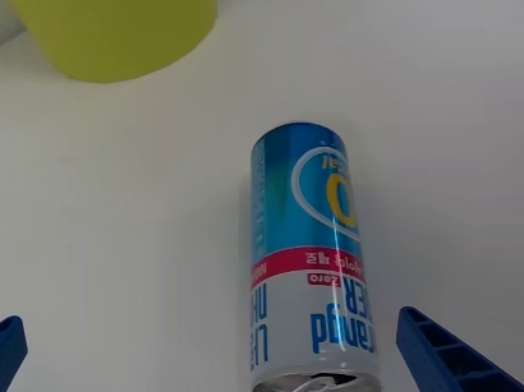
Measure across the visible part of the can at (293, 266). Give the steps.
Actual size ≈ 4.9 cm
Edge pixels: (252, 270), (362, 260)
Size in the image = √((362 - 252)² + (270 - 260)²) = 110 px
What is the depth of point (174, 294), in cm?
26.9
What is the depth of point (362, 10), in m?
0.39
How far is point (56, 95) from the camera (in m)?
0.40
